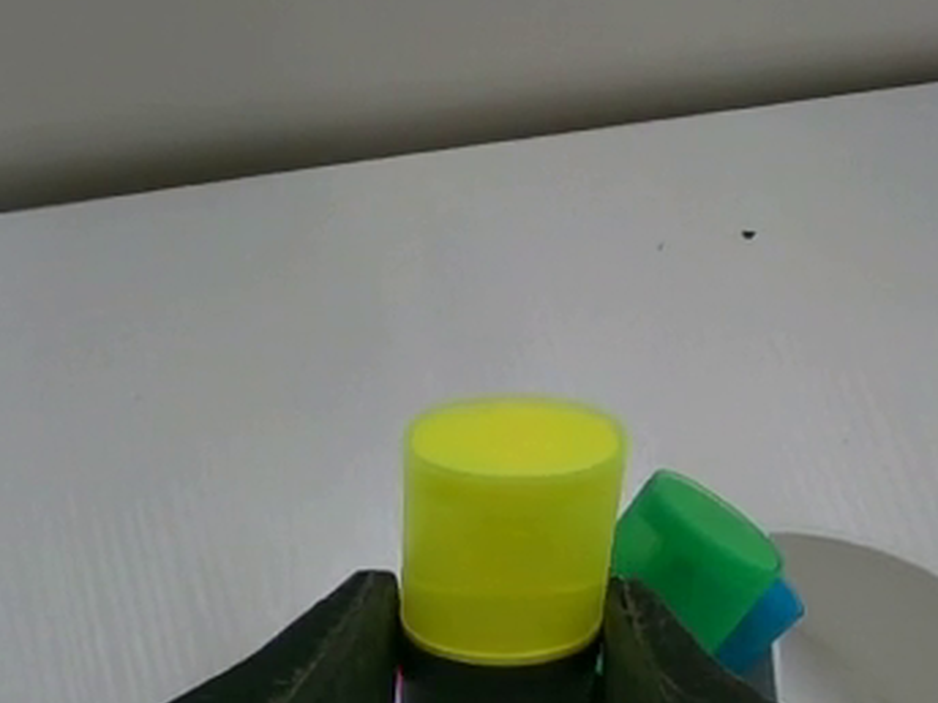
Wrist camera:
Operator: What's the lateral misalignment of the yellow highlighter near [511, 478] relative to the jaws?
Robot: right 0.3 cm
